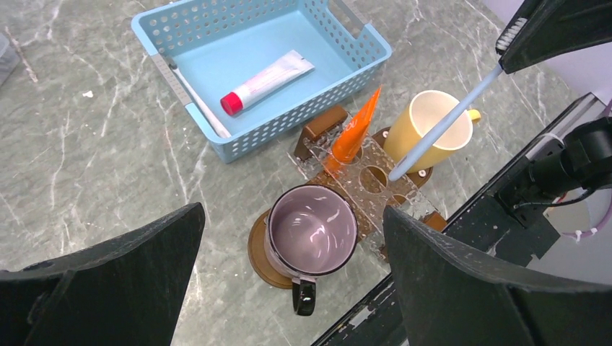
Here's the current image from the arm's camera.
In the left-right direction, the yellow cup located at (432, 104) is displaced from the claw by 16.3 cm right.
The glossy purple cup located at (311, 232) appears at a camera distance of 37.6 cm.
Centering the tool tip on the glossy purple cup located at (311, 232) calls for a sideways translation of 1.3 cm right.
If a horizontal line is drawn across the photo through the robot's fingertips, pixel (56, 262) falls below it.
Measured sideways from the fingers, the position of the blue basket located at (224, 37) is 12.9 cm left.
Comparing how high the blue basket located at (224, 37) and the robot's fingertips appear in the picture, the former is higher.
